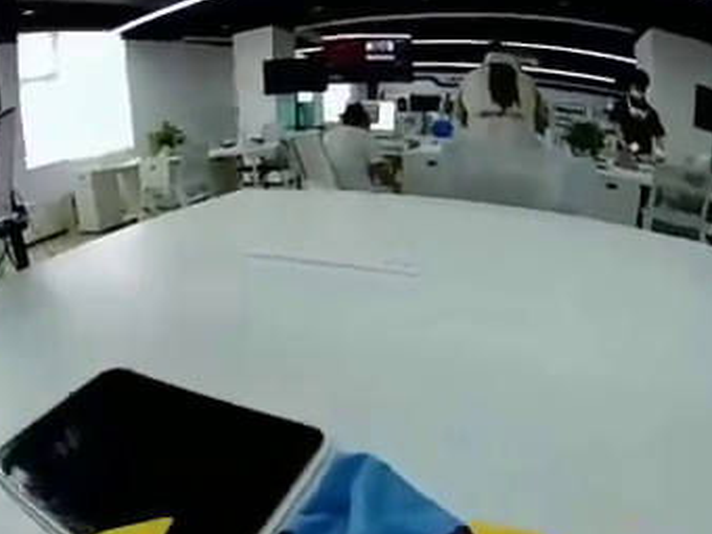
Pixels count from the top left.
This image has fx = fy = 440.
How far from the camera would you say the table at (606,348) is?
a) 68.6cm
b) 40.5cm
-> b
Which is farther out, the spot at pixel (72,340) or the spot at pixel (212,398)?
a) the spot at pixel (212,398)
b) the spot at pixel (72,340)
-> b
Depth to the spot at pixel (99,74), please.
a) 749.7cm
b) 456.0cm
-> b
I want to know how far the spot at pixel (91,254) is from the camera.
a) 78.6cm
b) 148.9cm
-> a
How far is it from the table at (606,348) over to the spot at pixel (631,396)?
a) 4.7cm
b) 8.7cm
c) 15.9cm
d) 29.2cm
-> b
